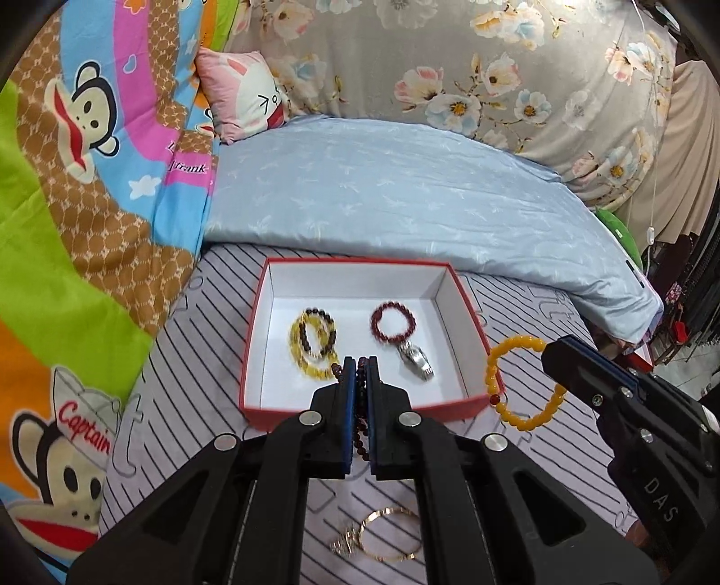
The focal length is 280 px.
Relative to the camera, the point at x=445, y=294 sits at a depth of 35.2 cm.
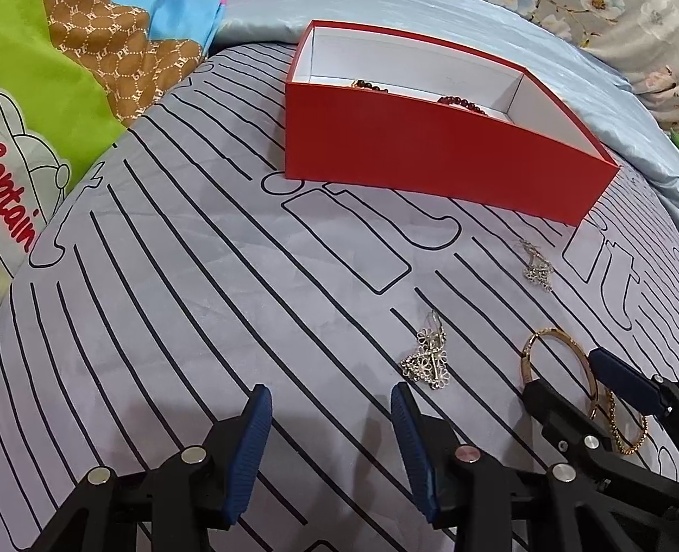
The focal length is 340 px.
Relative to the camera, the point at x=169, y=390 sits at a depth of 12.2 cm.
